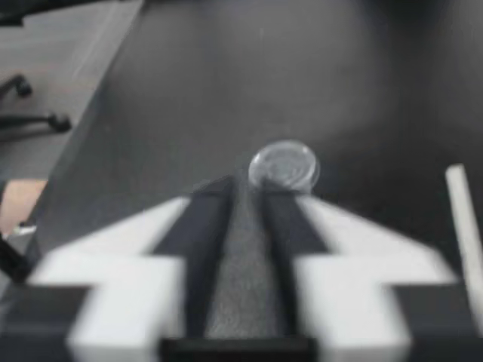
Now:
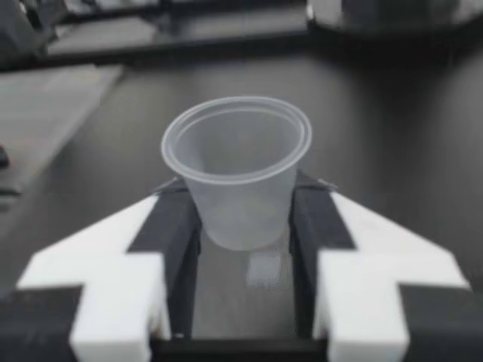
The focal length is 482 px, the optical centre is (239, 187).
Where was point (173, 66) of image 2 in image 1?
out of view
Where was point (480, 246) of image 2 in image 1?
[469, 145]
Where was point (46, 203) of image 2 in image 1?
[103, 137]
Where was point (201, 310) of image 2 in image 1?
[247, 213]
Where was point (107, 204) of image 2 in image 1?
[156, 134]
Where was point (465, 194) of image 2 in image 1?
[460, 100]
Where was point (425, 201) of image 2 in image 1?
[425, 109]
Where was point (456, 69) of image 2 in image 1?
out of view
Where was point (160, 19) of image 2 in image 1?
out of view
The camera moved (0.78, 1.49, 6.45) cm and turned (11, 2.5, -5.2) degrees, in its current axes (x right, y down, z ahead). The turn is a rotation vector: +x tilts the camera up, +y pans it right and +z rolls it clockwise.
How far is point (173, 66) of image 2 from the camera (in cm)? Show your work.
In image 1: out of view, so can't triangulate
Depth ≈ 57.3 cm
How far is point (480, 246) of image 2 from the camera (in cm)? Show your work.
In image 1: (469, 145)
Lens distortion: small
With the camera's turn undone = (469, 145) rotated by (-11, -2.5, 5.2) degrees = (444, 257)
Shift in x = 444 − 480 = -36 px
Pixels from centre = 444 − 239 = 205 px
Depth = (focal length × move right − pixels from centre × move ahead) ÷ shift = (482 × 0.78 − 205 × 6.45) ÷ (-36) = (375.96 − 1322.25) ÷ (-36) = -946.29 ÷ (-36) = 26.3 cm
